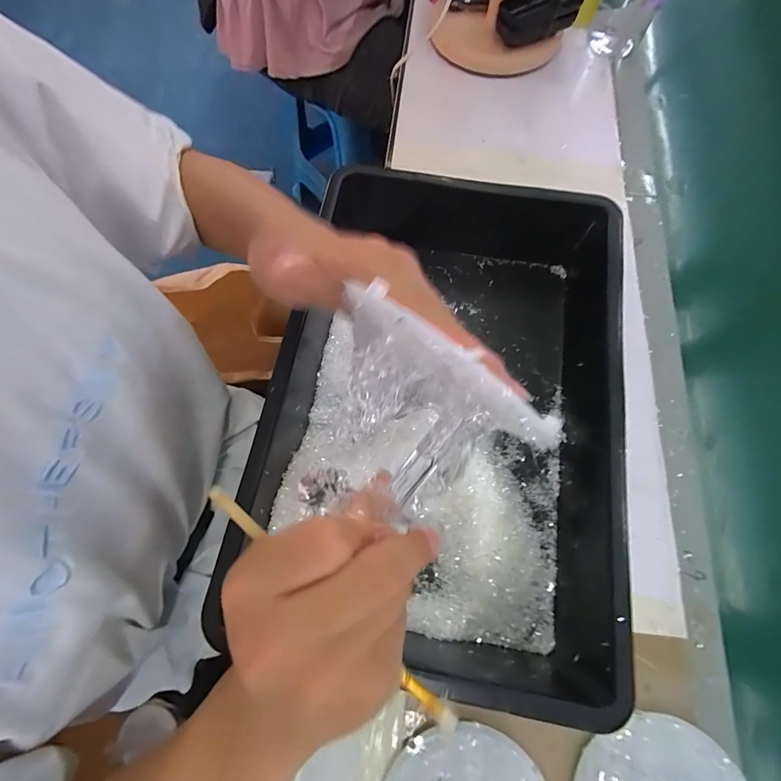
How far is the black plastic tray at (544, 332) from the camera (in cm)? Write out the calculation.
Edge pixels: (434, 177), (437, 692)
Actual size ≈ 44.2 cm
Size in pixels = √((437 - 434)² + (692 - 177)²) = 515 px
Focal length ≈ 390 px
Depth = focal length · actual size / size in pixels = 390 · 44.2 / 515 = 33.5 cm
